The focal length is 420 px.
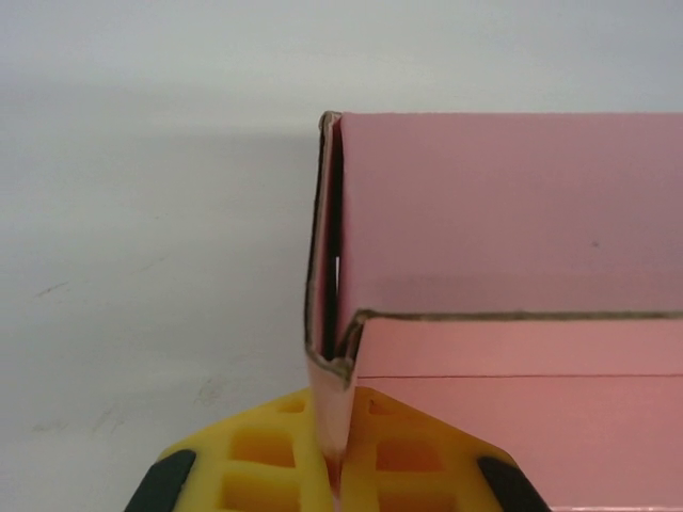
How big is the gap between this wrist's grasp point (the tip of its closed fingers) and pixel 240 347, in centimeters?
13.8

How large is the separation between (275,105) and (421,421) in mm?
270

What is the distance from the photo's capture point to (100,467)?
0.187m

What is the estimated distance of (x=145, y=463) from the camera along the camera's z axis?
0.190m

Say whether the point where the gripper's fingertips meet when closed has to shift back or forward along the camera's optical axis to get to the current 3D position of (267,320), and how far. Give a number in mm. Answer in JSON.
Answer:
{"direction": "forward", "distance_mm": 136}

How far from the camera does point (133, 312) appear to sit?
219 mm

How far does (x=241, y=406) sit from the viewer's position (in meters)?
0.207

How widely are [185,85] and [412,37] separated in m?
0.196

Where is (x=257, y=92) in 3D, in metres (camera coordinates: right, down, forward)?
(-0.058, -0.119, 0.302)

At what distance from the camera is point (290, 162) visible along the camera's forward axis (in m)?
0.279

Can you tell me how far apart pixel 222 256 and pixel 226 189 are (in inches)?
1.84

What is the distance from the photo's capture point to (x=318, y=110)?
30.4cm

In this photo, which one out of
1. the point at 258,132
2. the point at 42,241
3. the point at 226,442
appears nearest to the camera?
the point at 226,442

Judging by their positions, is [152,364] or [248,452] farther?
[152,364]

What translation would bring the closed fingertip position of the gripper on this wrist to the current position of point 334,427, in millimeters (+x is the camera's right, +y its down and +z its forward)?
(-2, -8, -27)

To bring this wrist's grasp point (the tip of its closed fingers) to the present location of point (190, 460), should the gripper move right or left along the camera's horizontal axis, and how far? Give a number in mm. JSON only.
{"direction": "left", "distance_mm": 24}

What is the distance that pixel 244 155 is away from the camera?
27.6cm

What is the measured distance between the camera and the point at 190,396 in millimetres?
205

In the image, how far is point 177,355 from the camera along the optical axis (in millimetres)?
213

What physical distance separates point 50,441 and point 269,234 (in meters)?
0.147

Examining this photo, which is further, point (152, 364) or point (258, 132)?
point (258, 132)

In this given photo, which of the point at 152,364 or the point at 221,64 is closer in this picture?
the point at 152,364

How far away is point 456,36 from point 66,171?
32.7 cm

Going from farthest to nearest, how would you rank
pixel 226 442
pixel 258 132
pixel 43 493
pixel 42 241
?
1. pixel 258 132
2. pixel 42 241
3. pixel 43 493
4. pixel 226 442

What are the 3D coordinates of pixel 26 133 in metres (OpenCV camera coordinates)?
(-0.193, -0.076, 0.256)

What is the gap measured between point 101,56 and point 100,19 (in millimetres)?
39

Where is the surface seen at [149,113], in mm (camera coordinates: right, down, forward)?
(-126, -95, 278)
